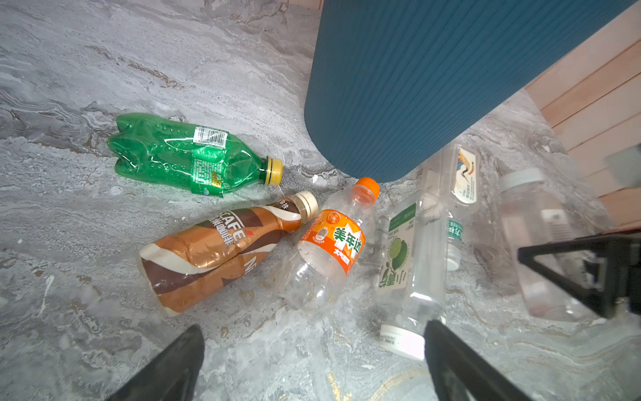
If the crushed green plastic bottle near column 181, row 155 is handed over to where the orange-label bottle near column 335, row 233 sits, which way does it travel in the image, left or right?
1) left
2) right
2
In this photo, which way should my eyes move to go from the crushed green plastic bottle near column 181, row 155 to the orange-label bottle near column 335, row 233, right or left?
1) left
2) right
2
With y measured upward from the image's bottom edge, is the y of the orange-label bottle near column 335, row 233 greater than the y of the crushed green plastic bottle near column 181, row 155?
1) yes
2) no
2
